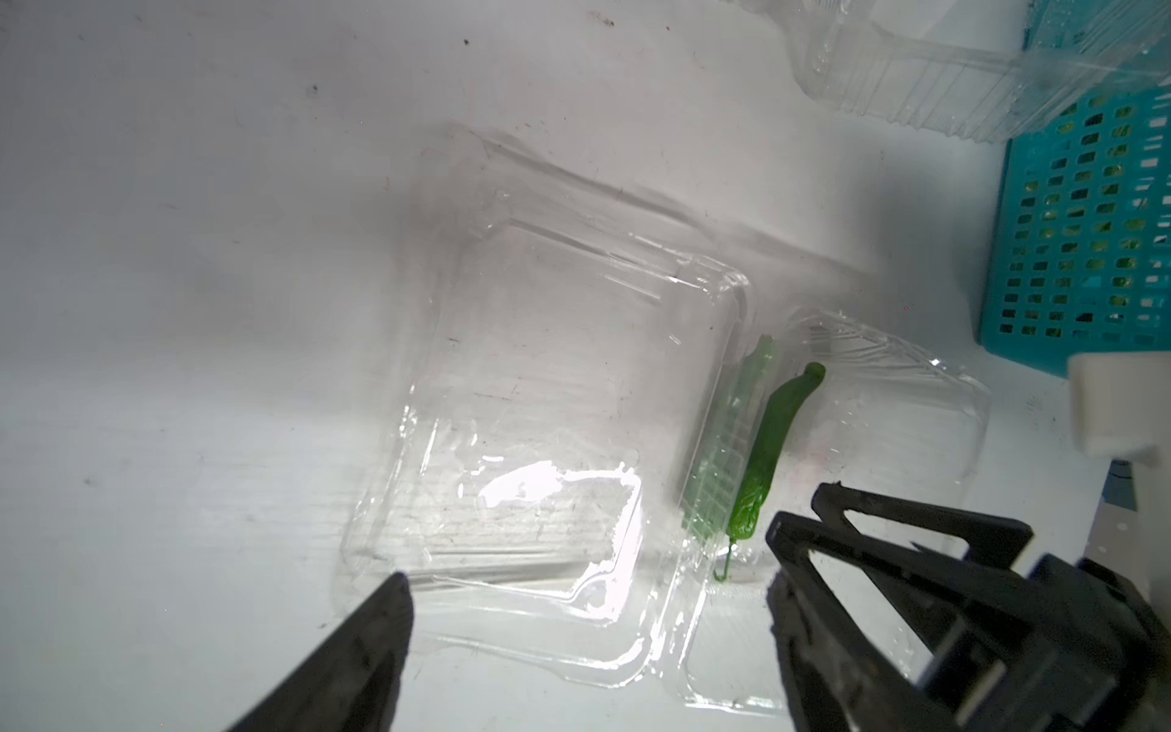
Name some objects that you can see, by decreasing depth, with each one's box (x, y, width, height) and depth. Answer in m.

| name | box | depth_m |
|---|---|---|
| clear plastic container | [670, 310, 321, 404] | 0.293 |
| green chili pepper | [715, 362, 111, 220] | 0.217 |
| clear plastic container | [338, 132, 425, 554] | 0.187 |

